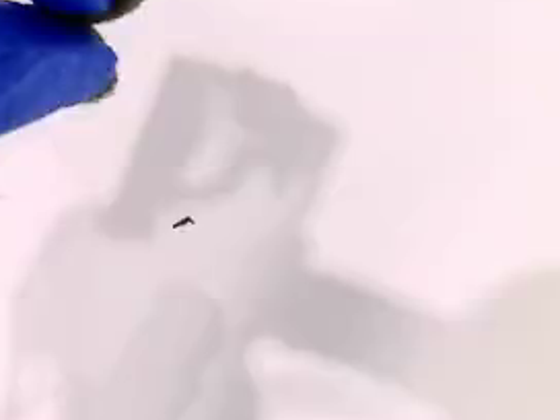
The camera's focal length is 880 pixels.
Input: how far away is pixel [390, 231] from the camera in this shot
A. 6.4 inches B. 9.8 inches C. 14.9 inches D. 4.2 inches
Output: A.
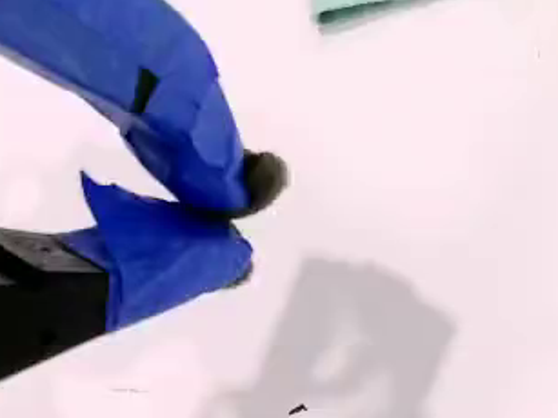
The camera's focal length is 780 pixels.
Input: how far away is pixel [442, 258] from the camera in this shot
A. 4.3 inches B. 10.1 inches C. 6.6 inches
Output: C.
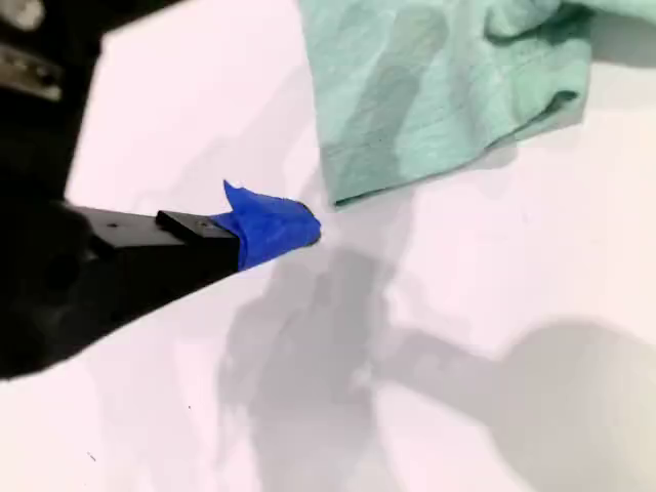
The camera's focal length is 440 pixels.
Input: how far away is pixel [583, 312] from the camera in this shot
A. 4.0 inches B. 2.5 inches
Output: A.
